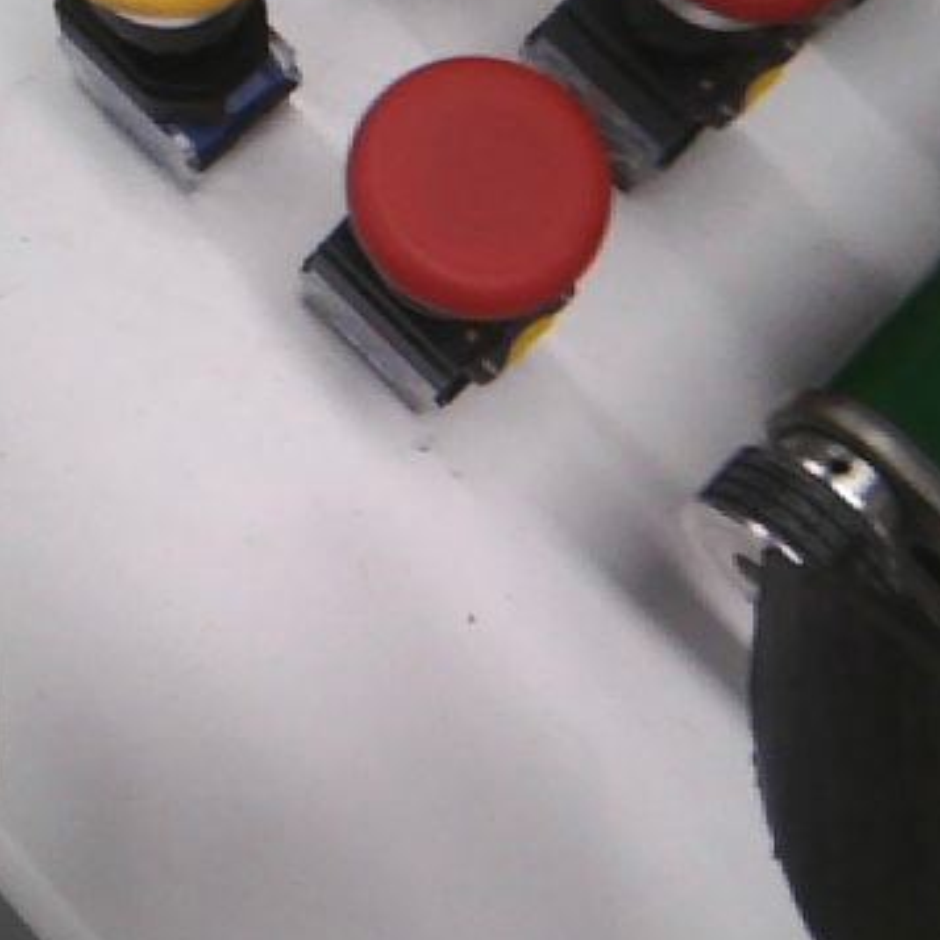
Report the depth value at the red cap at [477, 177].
181 mm

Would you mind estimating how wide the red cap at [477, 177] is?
37 mm

